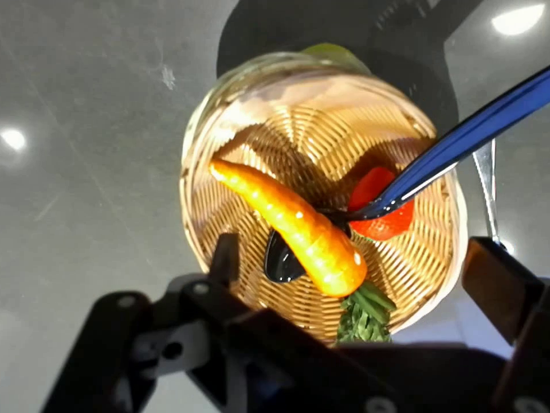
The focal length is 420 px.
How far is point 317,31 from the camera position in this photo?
0.32 metres

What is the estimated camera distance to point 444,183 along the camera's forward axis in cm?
24.4

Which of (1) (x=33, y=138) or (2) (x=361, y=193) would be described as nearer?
(2) (x=361, y=193)

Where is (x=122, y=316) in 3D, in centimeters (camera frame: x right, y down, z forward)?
(-3.6, 2.6, 10.0)

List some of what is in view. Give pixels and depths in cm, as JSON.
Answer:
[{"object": "blue-handled utensil", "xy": [488, 128], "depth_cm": 20.1}]

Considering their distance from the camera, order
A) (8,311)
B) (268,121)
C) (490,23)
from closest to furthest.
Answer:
(268,121) < (490,23) < (8,311)

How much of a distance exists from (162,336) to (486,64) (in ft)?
1.03

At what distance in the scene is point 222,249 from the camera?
13.9 centimetres

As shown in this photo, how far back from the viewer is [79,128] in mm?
385

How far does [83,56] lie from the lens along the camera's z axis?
1.135 ft

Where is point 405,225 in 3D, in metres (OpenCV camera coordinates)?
(0.084, 0.012, 0.270)

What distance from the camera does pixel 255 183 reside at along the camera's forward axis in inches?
9.47

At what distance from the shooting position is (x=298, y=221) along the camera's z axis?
0.25m

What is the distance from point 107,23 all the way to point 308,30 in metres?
0.16

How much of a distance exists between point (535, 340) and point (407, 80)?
27.8 cm

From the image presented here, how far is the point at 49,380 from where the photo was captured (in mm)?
632

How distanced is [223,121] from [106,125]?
212 millimetres

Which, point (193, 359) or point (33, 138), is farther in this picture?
point (33, 138)
